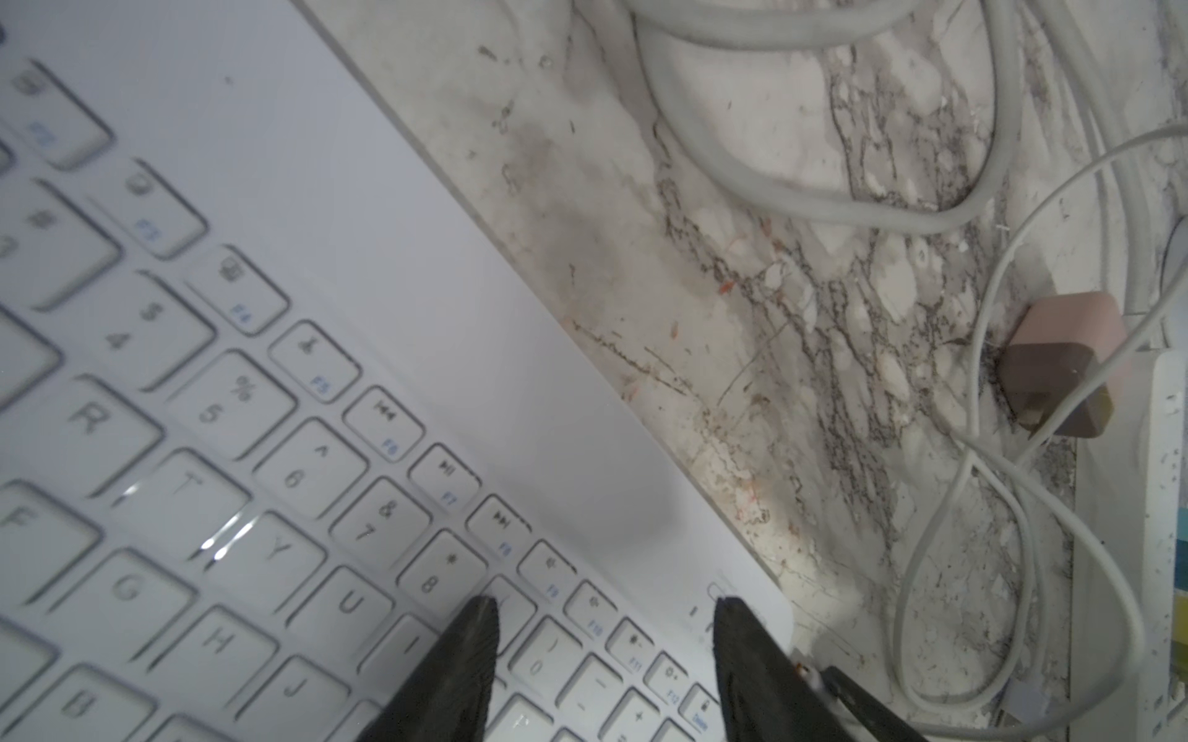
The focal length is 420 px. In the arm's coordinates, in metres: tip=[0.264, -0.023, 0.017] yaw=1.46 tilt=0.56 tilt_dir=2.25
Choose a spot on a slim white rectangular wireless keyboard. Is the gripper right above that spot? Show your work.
Slim white rectangular wireless keyboard: at (399, 270)
Going straight down, the gripper lands at: (583, 588)
Offset right in the picture ~ -0.039 m
Offset up in the picture ~ 0.072 m
Picture right, in the arm's axes = (cos(yaw), sin(yaw)) = (cos(1.46), sin(1.46)) = (0.111, 0.994)
Picture up, in the arm's axes = (-sin(yaw), cos(yaw)) = (-0.994, 0.111)
Move = offset right * picture right + offset up * picture up = -0.039 * (0.111, 0.994) + 0.072 * (-0.994, 0.111) = (-0.076, -0.031) m
New position = tip + move = (0.264, -0.023) + (-0.076, -0.031) = (0.188, -0.054) m
Distance to move = sqrt((-0.076)**2 + (-0.031)**2) = 0.082 m
Lined up (within 0.02 m)? 0.082 >= 0.02, so no
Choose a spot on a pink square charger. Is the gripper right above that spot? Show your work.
Pink square charger: at (1062, 360)
Going straight down, the gripper lands at: (583, 588)
Offset right in the picture ~ 0.203 m
Offset up in the picture ~ 0.052 m
Picture right, in the arm's axes = (cos(yaw), sin(yaw)) = (cos(1.46), sin(1.46)) = (0.111, 0.994)
Picture up, in the arm's axes = (-sin(yaw), cos(yaw)) = (-0.994, 0.111)
Move = offset right * picture right + offset up * picture up = 0.203 * (0.111, 0.994) + 0.052 * (-0.994, 0.111) = (-0.029, 0.208) m
New position = tip + move = (0.264, -0.023) + (-0.029, 0.208) = (0.235, 0.185) m
Distance to move = sqrt((-0.029)**2 + 0.208**2) = 0.210 m
Lined up (within 0.02 m)? 0.210 >= 0.02, so no
